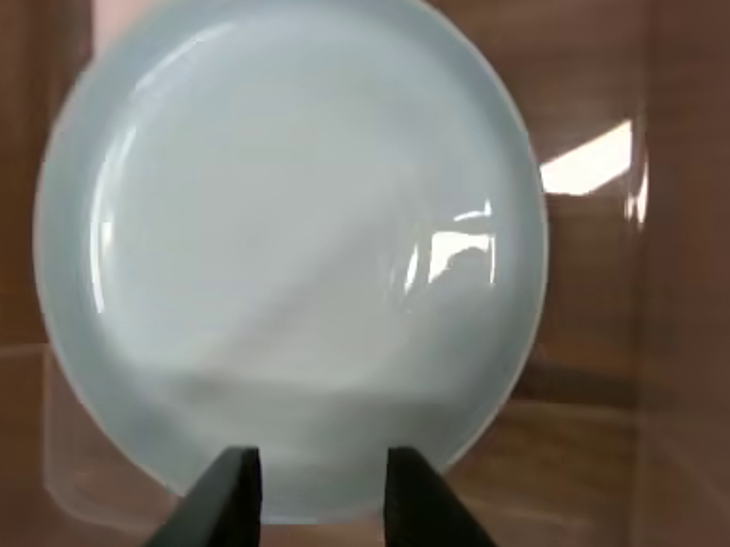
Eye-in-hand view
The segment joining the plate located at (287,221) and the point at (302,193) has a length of 0.4 inches.
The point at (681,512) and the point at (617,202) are 3.8 inches apart.
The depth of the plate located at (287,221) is 8.3 inches.
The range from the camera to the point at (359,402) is 8.1 inches.
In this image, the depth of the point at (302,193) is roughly 8.2 inches.
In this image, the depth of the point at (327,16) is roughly 7.7 inches.
